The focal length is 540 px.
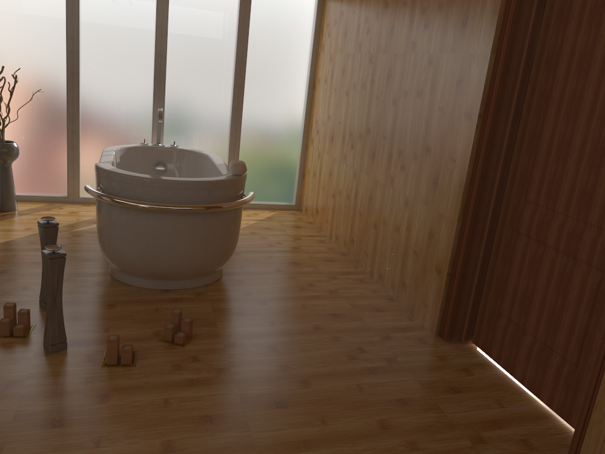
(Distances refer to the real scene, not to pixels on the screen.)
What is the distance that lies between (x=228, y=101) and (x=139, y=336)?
2793 mm

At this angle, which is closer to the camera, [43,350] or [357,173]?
[43,350]

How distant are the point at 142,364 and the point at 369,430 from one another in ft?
3.34

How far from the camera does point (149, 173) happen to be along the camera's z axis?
439 centimetres

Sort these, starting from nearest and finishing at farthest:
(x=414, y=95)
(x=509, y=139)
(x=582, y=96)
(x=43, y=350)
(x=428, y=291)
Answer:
(x=582, y=96) → (x=43, y=350) → (x=509, y=139) → (x=428, y=291) → (x=414, y=95)

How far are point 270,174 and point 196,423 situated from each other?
3382mm

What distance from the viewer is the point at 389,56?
354 cm

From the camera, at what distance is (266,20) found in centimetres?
473

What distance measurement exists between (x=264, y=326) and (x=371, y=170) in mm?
1474

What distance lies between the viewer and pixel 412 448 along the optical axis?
2.02 m

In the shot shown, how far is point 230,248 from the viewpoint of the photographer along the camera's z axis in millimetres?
3211

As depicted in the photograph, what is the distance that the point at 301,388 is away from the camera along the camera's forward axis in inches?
91.5

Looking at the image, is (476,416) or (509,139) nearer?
(476,416)

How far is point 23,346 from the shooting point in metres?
2.39

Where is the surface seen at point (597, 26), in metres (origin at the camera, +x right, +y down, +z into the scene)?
(1.19, -0.80, 2.16)

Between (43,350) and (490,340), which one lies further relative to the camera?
(490,340)

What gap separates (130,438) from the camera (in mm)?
1900

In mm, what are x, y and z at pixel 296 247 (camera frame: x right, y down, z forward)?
(-47, 160, 4177)

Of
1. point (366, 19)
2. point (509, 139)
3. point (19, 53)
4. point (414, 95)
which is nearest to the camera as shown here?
point (509, 139)

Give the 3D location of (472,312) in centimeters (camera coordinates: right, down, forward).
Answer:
(90, 45, 285)

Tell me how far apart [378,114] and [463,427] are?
7.14 ft

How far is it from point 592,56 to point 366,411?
1.71m

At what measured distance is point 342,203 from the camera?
14.0 feet
